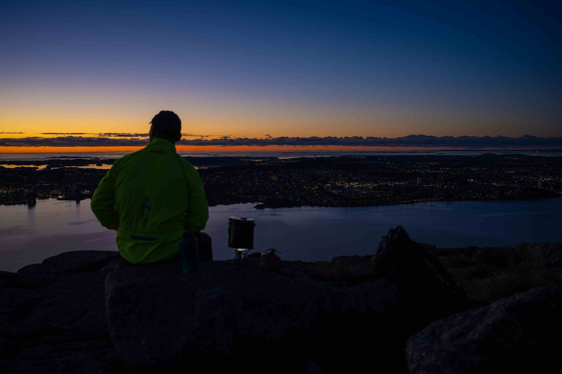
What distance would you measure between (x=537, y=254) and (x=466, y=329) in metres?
10.5

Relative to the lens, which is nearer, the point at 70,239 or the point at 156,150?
the point at 156,150

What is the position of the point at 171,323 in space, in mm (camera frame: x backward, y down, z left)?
(-3562, 1530, 1226)

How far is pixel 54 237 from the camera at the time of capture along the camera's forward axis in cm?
5369

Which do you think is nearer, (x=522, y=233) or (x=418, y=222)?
(x=522, y=233)

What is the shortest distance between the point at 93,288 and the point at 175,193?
459 cm

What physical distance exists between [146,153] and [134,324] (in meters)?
1.97

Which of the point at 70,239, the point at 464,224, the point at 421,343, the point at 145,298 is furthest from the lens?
the point at 464,224

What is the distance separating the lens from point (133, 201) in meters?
3.74

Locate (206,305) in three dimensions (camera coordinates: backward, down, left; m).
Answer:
(-3.68, 1.37, 0.85)

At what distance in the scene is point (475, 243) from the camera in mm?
47531

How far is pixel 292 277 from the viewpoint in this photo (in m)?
4.68

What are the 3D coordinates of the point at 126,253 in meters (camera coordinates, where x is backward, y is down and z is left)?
(-4.11, 0.86, 1.99)

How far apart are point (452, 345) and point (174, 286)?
9.80 feet

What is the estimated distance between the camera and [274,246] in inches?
1953

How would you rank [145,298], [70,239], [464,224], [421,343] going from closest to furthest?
1. [421,343]
2. [145,298]
3. [70,239]
4. [464,224]

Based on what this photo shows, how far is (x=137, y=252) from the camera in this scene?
4062 mm

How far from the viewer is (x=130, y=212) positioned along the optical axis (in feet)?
12.5

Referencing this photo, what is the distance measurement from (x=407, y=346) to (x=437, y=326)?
1.25 feet

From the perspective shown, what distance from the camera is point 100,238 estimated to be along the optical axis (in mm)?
53156

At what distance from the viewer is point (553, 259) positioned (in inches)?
403

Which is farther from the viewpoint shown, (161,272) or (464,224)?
(464,224)

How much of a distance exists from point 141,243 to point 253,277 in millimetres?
1508
